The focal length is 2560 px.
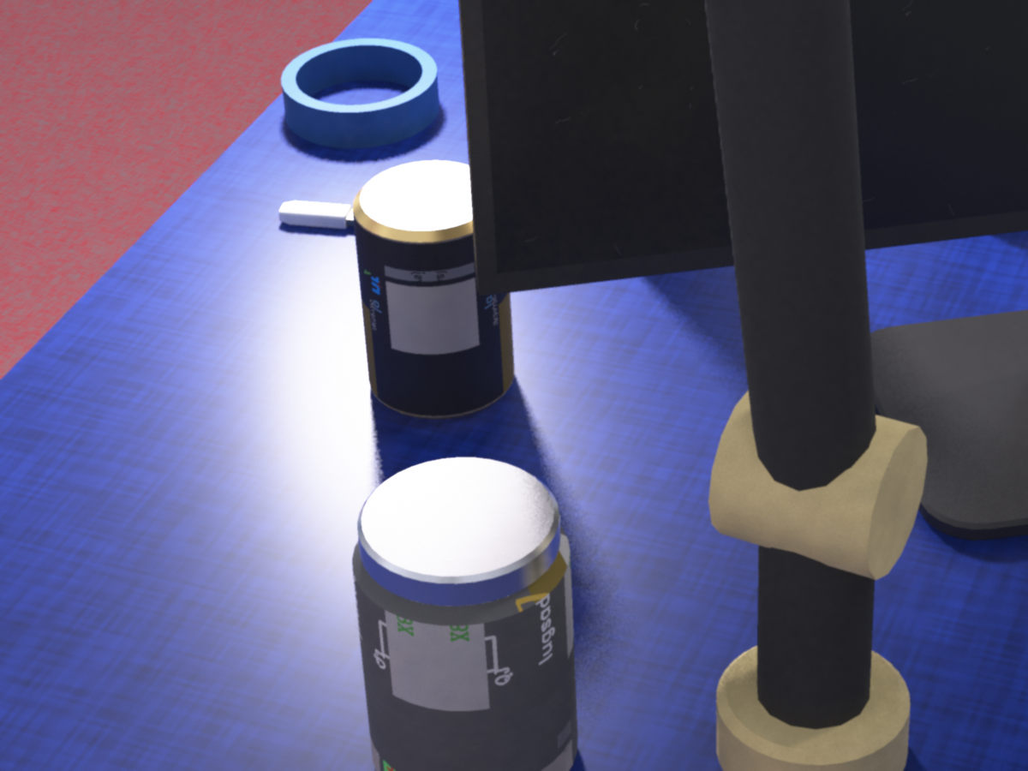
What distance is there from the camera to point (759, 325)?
90.4 cm

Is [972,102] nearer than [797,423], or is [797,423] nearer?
[797,423]

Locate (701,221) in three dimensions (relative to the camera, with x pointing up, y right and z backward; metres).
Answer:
(0.074, 0.084, -1.150)

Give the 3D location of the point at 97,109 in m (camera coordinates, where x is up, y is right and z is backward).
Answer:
(0.315, -0.475, -2.920)

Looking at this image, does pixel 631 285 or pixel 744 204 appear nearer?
pixel 744 204

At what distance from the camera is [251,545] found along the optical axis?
47.20 inches

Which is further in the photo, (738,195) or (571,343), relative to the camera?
(571,343)

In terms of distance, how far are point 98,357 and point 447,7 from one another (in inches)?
16.76

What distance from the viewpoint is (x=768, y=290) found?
2.913 ft

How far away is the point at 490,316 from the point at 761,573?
28.9 centimetres

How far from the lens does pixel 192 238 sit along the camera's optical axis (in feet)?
4.685

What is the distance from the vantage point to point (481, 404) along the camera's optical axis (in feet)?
4.175

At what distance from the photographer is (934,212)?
116.5 cm

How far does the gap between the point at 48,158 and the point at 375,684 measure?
1902mm

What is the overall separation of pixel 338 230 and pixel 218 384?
0.156 meters

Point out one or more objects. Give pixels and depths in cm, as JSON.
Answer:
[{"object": "jar", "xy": [466, 621], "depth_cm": 97.9}, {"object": "can", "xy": [427, 295], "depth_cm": 122.8}]

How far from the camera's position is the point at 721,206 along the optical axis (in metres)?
1.147

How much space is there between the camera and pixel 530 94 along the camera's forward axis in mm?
1101
